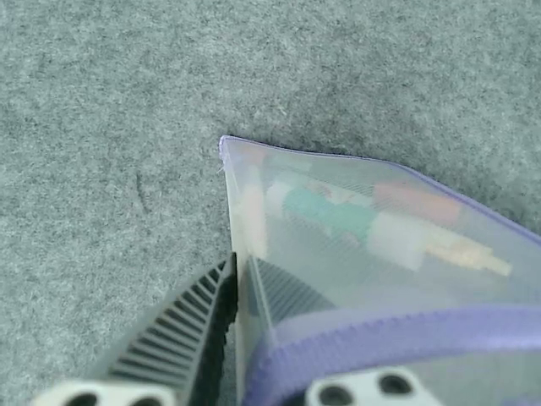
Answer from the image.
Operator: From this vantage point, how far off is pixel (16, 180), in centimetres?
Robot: The camera is 25.0 cm from pixel (16, 180).
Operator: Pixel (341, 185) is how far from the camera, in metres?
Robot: Roughly 0.249 m.
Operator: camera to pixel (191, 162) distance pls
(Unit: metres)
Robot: 0.265 m or so.
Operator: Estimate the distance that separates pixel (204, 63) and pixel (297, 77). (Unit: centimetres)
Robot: ~6.7 cm
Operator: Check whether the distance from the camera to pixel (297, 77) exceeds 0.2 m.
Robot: yes
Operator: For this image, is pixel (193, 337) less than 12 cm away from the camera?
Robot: yes
